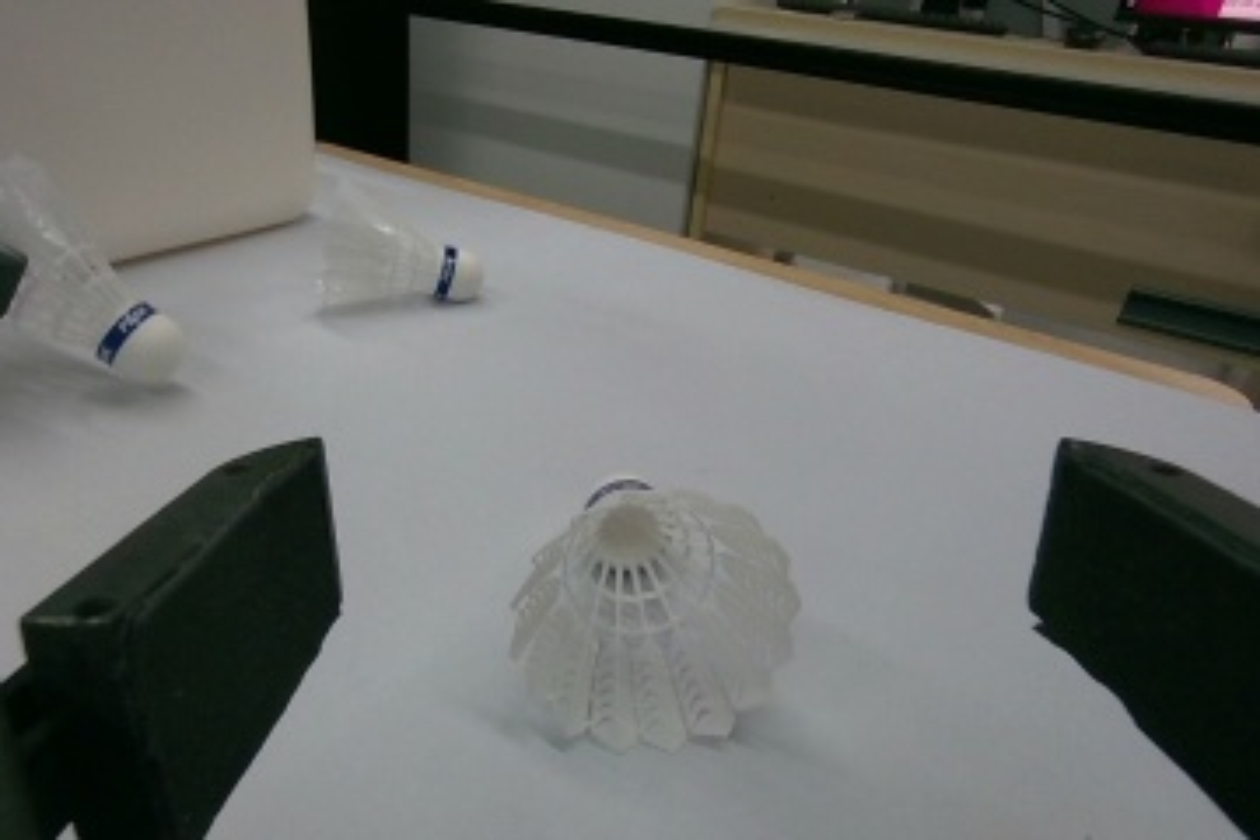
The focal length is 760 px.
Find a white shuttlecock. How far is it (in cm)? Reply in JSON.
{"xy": [656, 603], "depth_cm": 20.8}
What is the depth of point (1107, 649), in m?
0.08
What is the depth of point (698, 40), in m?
1.13
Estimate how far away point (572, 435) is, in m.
0.29
